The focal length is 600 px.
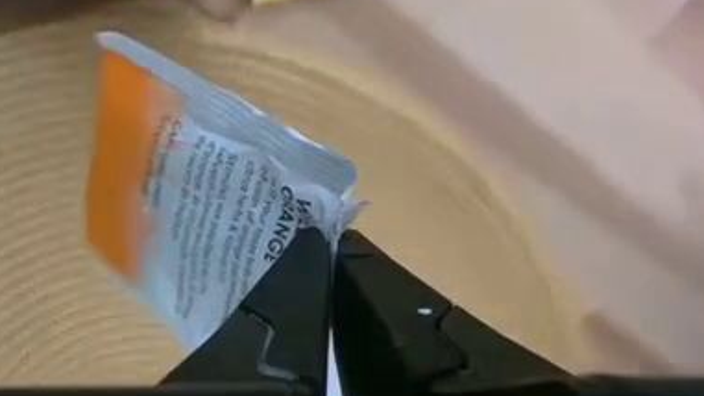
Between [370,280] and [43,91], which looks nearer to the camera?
[370,280]

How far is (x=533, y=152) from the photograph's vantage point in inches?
9.40

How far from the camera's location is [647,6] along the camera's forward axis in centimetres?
23.0

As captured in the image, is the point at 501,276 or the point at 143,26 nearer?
the point at 143,26

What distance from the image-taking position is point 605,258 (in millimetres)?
256

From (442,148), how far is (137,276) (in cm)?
13.3

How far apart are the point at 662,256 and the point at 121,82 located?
0.226 m

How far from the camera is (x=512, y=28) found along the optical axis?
0.735ft

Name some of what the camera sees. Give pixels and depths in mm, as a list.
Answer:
- held sachet (193, 208): 122 mm

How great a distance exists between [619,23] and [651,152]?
0.172ft

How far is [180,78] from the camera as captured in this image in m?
0.117

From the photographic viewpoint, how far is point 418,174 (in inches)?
9.20

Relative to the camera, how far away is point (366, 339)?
0.082 m

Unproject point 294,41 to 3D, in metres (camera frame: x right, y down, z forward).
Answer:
(-0.021, -0.056, 0.212)

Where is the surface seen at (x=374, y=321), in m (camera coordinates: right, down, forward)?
(0.003, 0.015, 0.078)

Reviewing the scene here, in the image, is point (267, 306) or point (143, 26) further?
point (143, 26)

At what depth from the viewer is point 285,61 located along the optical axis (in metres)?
0.214

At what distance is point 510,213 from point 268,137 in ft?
0.511
